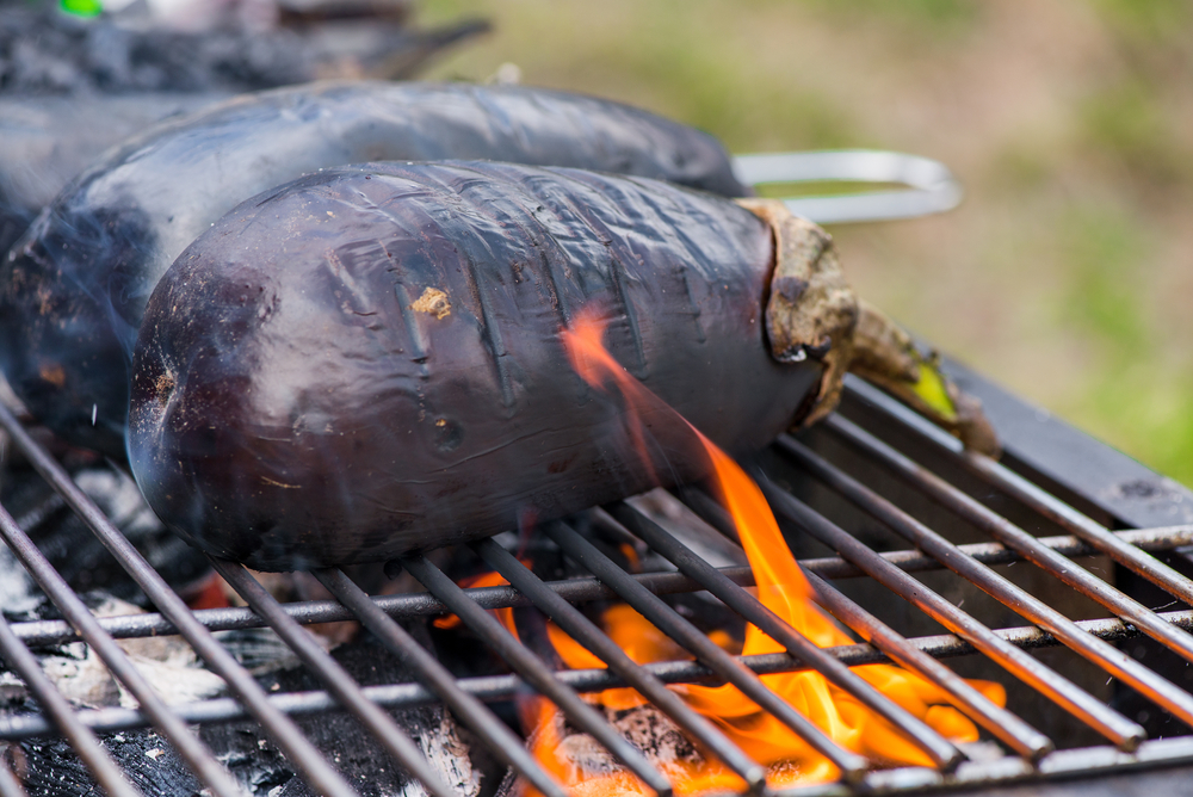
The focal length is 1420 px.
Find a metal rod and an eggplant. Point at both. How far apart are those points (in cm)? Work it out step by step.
Metal rod: pixel (912, 659), depth ≈ 28.2 cm
Eggplant: pixel (463, 353), depth ≈ 28.1 cm
Difference across the image ≈ 10.8 cm
Depth difference = 28.2 - 28.1 = 0.1 cm
Total distance = √(difference across the image² + depth difference²) = √(10.8² + 0.1²) = 10.8 cm
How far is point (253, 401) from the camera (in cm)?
27.1
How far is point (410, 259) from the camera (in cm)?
28.0
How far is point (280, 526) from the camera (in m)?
0.279
